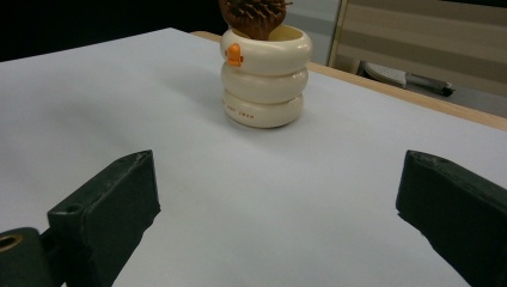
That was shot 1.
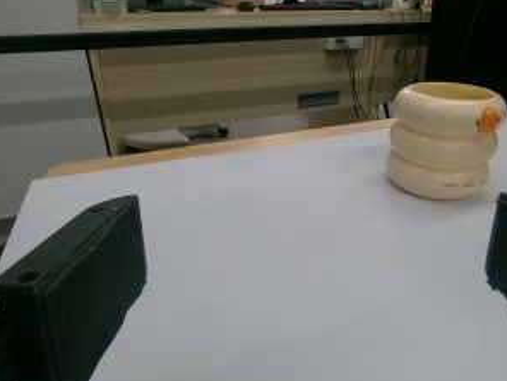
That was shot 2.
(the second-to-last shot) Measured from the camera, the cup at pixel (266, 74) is 265 mm away.
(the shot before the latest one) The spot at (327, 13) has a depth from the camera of 1366 mm.
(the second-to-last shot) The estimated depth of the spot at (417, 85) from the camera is 1861 mm.
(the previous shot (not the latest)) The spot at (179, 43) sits 548 mm from the camera.
